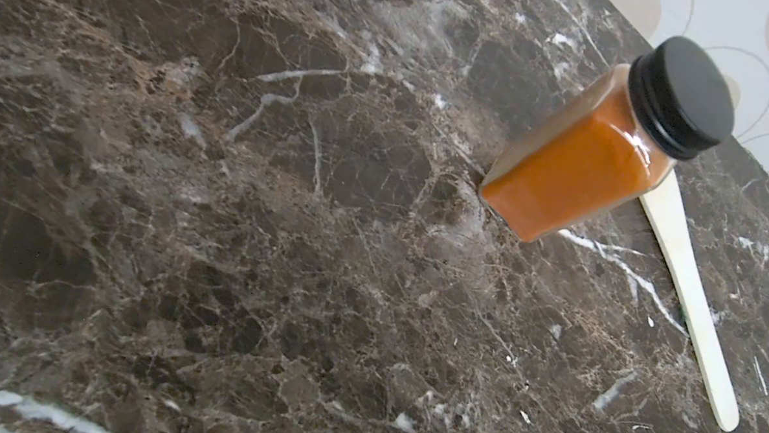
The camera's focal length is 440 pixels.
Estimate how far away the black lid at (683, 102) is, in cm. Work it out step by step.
Real span ≈ 3.9 cm
Endpoints: (651, 52), (711, 147)
Span in the image = √((711 - 651)² + (147 - 52)²) = 112 px
Distance = focal length × real span / span in the image = 440 × 3.9 / 112 = 15.3 cm
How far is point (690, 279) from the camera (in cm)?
30.5
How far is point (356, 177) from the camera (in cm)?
21.4
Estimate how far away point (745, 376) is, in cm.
31.2
